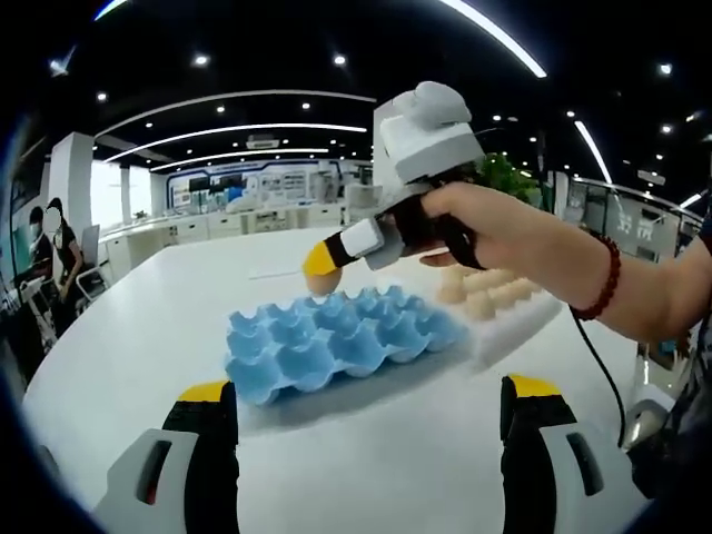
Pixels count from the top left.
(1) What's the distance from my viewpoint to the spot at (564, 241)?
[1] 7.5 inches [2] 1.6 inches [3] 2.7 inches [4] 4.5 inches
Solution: 4
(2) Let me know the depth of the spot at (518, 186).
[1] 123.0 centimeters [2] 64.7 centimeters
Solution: 2
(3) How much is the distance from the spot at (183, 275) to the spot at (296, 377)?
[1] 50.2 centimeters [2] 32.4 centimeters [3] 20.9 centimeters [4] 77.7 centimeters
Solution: 1
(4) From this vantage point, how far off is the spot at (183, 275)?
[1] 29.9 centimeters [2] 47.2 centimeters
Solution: 2
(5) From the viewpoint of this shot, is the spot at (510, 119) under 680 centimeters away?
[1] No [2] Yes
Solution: 2
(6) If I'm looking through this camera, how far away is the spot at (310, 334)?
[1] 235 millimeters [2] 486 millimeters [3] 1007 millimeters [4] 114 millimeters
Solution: 1
